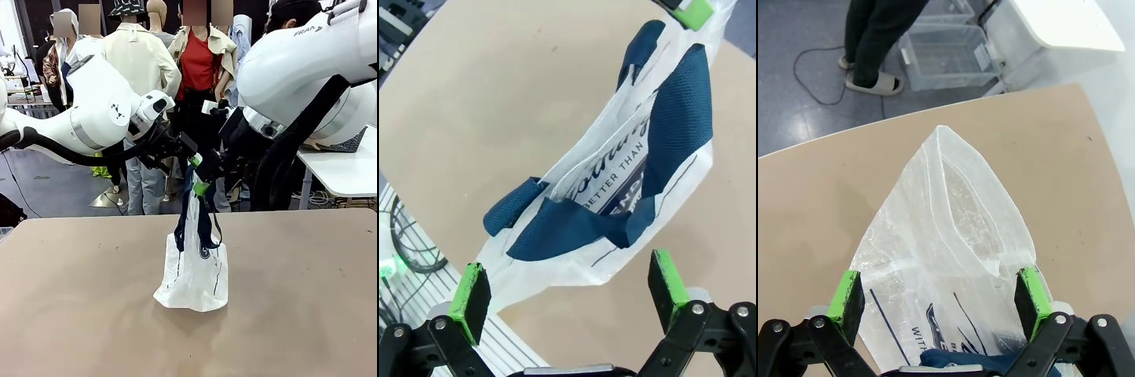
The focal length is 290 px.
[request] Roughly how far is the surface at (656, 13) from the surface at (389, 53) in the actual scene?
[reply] 196.1 centimetres
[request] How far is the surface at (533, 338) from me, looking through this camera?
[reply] 41.6 centimetres
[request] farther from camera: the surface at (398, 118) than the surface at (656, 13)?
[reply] yes
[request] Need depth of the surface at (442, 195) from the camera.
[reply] 48.1 centimetres
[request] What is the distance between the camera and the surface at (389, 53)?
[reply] 160.7 centimetres
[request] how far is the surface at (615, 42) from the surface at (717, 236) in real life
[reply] 34.1 centimetres
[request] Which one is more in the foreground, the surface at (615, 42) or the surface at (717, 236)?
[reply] the surface at (717, 236)
